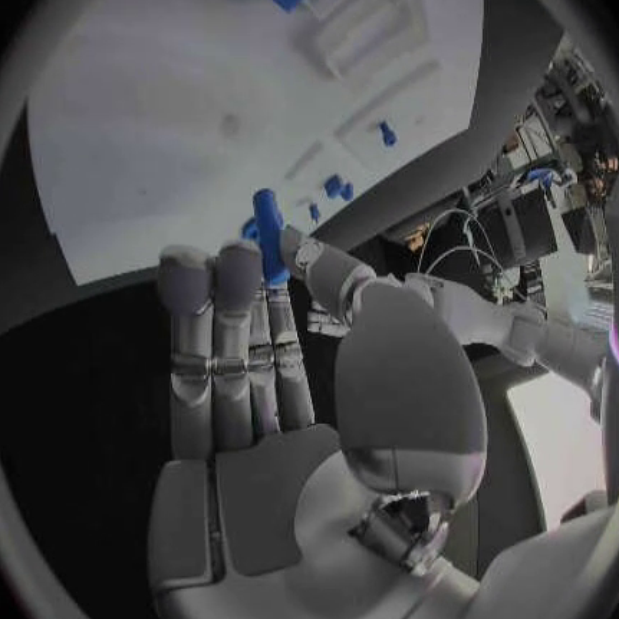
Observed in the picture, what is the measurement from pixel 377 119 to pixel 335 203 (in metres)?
0.16

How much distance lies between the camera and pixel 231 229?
23.9 cm

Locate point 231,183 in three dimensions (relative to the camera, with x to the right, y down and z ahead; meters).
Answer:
(-0.072, -0.094, 0.158)

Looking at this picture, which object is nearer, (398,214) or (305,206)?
(305,206)

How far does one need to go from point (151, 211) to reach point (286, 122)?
128 mm

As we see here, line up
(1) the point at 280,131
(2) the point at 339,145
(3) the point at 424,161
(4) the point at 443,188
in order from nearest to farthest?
(1) the point at 280,131
(2) the point at 339,145
(3) the point at 424,161
(4) the point at 443,188

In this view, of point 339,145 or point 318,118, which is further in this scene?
point 339,145

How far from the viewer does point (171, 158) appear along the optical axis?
9.6cm

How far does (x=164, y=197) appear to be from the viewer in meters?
0.12

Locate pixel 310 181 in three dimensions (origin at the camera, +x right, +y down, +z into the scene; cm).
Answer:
(0.1, -12.7, 22.0)

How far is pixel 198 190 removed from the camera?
0.14 m

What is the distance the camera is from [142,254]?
17.1cm

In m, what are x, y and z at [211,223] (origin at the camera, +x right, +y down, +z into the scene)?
(-0.114, -0.081, 0.202)

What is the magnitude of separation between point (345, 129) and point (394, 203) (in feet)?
1.10

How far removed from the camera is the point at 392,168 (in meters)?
0.26

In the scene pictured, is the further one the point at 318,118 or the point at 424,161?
the point at 424,161

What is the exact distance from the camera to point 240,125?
10.7 centimetres

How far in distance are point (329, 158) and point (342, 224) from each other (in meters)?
0.27

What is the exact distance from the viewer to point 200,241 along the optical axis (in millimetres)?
223

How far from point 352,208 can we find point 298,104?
11.40 inches

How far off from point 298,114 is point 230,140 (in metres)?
0.05

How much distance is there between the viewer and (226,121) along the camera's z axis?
0.10 metres

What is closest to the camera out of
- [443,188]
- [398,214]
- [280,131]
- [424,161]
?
[280,131]
